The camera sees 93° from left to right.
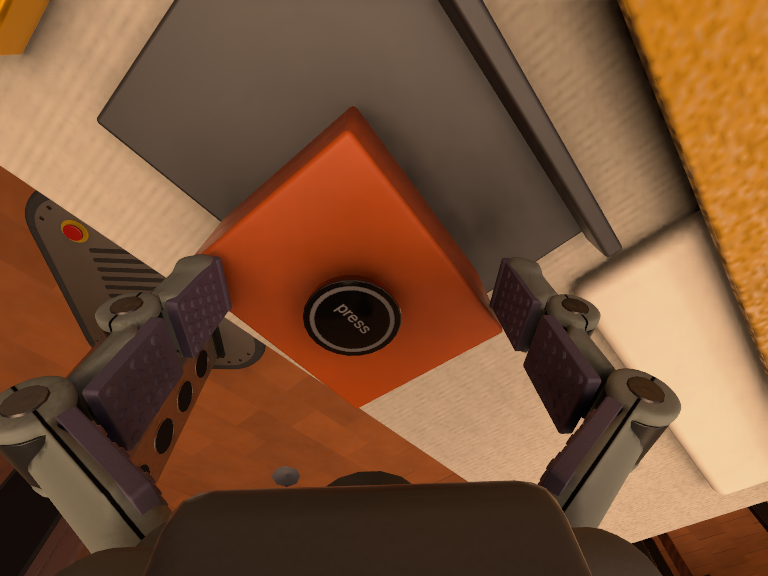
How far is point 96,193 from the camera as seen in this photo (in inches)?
6.70

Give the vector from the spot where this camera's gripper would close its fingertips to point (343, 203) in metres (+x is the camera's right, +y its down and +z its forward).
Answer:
(-0.003, -0.024, -0.022)

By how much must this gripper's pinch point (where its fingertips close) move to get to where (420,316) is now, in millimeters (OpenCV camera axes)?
(24, 15, 6)

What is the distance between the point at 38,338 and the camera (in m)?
1.17

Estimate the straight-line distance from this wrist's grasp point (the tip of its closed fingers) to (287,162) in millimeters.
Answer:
60

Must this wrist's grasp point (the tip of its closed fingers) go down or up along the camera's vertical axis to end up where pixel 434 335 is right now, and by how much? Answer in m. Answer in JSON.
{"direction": "down", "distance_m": 0.023}

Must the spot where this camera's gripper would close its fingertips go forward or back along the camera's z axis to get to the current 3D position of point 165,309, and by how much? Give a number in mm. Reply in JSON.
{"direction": "back", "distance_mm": 34}

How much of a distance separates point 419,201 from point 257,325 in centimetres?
8.2

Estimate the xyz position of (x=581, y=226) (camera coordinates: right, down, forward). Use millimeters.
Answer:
(91, -28, 169)

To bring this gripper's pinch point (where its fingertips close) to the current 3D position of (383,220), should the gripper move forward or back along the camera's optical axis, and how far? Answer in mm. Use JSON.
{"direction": "back", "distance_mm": 18}

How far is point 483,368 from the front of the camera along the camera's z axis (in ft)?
0.80

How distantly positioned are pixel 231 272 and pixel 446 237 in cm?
8.8

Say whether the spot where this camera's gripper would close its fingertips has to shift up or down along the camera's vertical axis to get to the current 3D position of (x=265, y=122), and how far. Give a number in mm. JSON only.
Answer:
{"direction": "up", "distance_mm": 63}

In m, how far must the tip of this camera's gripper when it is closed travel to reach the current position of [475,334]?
0.05

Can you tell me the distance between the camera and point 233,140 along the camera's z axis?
0.15 metres

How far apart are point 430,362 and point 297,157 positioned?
10.1cm

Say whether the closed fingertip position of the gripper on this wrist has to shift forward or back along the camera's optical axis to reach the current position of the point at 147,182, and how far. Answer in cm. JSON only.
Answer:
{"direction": "forward", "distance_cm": 2.8}

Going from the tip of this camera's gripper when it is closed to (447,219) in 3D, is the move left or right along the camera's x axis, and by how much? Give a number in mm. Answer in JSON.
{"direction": "right", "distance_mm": 40}

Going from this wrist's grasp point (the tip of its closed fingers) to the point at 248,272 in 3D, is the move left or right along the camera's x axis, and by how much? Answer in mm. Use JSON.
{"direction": "left", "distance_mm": 39}

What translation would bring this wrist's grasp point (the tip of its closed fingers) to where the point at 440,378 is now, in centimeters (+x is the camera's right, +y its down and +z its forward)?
(4.8, 6.5, 10.8)
